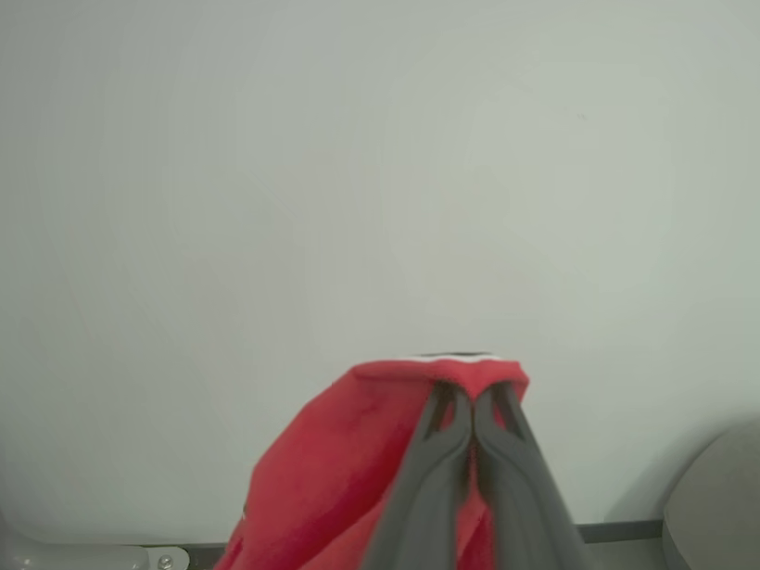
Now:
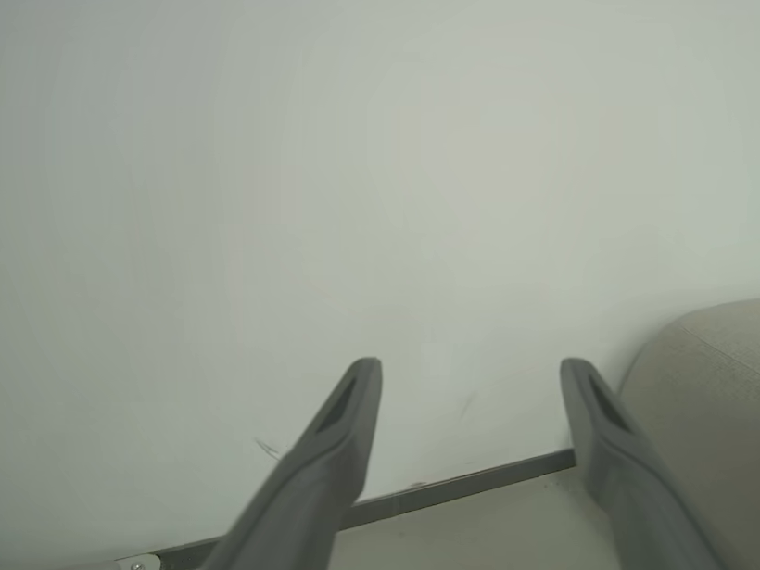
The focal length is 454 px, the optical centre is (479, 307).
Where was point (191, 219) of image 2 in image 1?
[310, 231]
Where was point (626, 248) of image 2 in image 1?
[723, 336]
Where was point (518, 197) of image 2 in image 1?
[631, 267]
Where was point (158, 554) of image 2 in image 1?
[187, 549]
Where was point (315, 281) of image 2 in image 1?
[411, 313]
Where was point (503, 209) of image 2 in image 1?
[613, 276]
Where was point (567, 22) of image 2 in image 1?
[727, 102]
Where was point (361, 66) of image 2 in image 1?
[514, 111]
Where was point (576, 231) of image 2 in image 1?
[679, 309]
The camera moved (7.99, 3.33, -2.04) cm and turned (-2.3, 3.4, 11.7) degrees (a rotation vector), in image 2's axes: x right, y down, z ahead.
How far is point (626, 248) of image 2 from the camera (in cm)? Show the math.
Same point in image 1: (723, 336)
Lens distortion: small
Without the rotation = (723, 336) rotated by (2.3, -3.4, -11.7) degrees = (689, 271)
Shift in x = 689 - 626 = 63 px
Pixels from centre = 689 - 479 = 210 px
Depth = (focal length · move right - pixels from centre · move ahead) / shift = (454 · 7.99 - 210 · (-2.04)) / 63 = (3627.46 - (-428.4)) / 63 = 4055.86 / 63 = 64.4 cm
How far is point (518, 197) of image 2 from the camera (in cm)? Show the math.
Same point in image 1: (631, 267)
Lens distortion: small
Without the rotation = (631, 267) rotated by (2.3, -3.4, -11.7) degrees = (590, 223)
Shift in x = 590 - 518 = 72 px
Pixels from centre = 590 - 479 = 111 px
Depth = (focal length · move right - pixels from centre · move ahead) / shift = (454 · 7.99 - 111 · (-2.04)) / 72 = (3627.46 - (-226.44)) / 72 = 3853.9 / 72 = 53.5 cm
